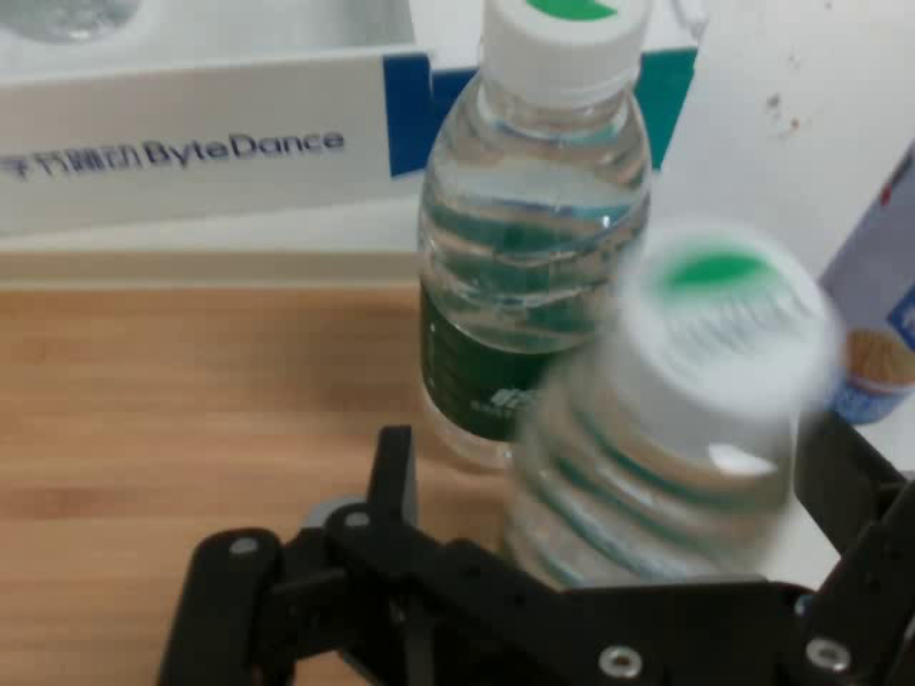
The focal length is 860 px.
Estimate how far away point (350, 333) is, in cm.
35.1
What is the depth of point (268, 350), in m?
0.345
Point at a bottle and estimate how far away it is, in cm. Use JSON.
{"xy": [535, 206], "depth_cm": 20.0}
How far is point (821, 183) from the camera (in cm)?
40.1
